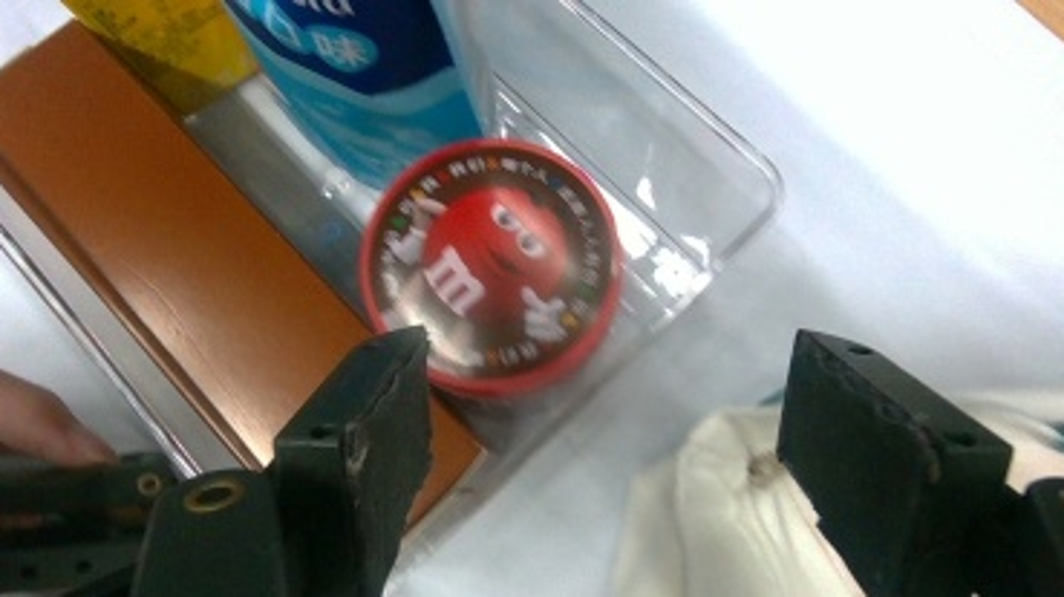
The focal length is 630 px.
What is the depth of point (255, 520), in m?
0.062
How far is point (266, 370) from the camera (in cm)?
16.8
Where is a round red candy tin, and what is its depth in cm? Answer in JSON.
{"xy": [491, 249], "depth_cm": 15.0}
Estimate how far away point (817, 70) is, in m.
0.252
